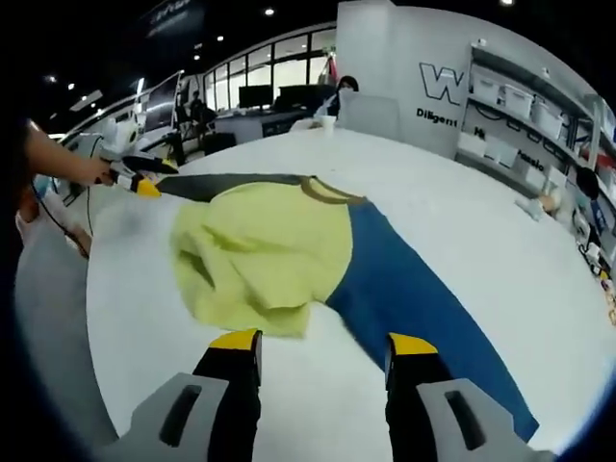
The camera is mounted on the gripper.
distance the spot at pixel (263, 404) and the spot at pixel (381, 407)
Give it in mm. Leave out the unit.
94
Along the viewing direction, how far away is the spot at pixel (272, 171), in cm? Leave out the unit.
46.1
